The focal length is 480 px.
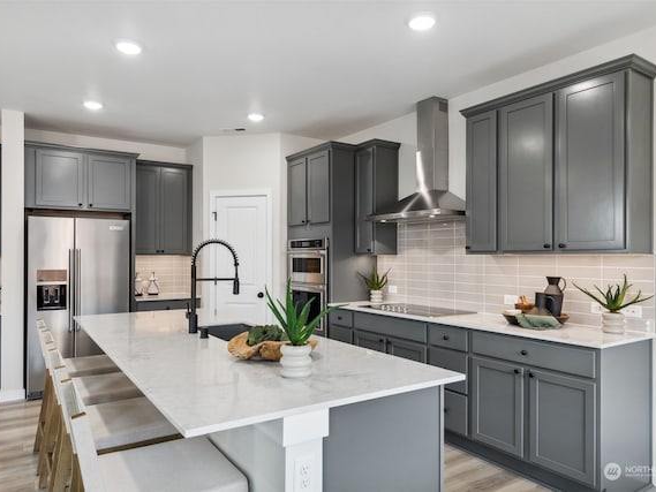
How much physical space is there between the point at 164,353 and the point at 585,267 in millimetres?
2690

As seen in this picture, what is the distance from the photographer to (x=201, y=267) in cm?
571

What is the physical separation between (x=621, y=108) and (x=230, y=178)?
13.0 ft

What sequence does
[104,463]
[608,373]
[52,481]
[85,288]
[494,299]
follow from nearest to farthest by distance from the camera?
[104,463], [52,481], [608,373], [494,299], [85,288]

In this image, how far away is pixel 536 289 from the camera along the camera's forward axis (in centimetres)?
351

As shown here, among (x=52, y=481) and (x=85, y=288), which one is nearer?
(x=52, y=481)

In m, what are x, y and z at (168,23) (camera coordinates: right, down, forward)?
(-0.95, -1.33, 2.84)

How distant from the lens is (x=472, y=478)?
2991mm

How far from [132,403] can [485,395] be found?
220cm

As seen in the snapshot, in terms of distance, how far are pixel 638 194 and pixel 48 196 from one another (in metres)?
5.03

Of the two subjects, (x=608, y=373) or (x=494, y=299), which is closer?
(x=608, y=373)

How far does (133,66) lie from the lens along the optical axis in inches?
137

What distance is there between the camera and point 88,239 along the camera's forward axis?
15.6 feet

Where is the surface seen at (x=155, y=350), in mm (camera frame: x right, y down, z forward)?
(-851, 516, 2340)

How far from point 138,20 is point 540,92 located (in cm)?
254

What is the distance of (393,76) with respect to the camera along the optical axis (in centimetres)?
369

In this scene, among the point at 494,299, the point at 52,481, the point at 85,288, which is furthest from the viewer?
the point at 85,288

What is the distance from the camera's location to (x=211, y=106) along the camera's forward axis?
4.44m

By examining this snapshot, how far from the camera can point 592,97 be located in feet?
9.48

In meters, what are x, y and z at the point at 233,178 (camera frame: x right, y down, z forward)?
(-1.10, -0.79, 5.54)

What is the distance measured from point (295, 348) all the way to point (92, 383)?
1689mm

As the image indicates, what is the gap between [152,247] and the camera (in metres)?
5.63

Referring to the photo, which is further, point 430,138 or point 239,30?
point 430,138
